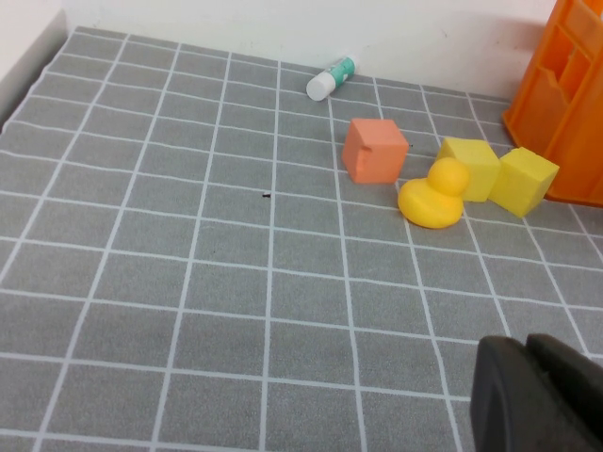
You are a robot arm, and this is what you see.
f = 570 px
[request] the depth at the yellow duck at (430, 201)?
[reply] 42.0 cm
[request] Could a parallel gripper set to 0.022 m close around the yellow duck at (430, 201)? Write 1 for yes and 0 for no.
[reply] 0
